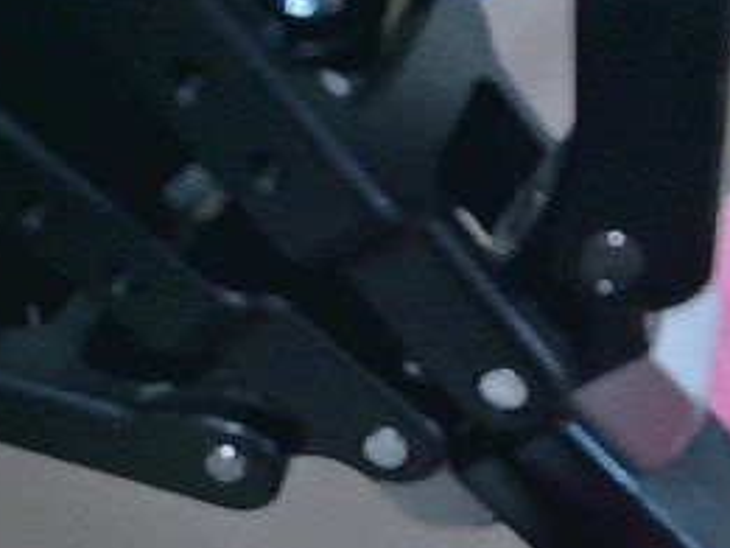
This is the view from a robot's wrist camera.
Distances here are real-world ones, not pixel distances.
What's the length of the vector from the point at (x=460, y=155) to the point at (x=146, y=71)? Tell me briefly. It comes to 3.5 cm.
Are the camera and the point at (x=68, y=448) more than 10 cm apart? Yes
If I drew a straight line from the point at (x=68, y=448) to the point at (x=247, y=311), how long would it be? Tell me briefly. The distance is about 3.5 cm.
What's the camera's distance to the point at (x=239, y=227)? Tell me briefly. It's roughly 13.9 cm from the lens.
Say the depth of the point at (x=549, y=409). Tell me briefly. I'd say 14.0 cm.
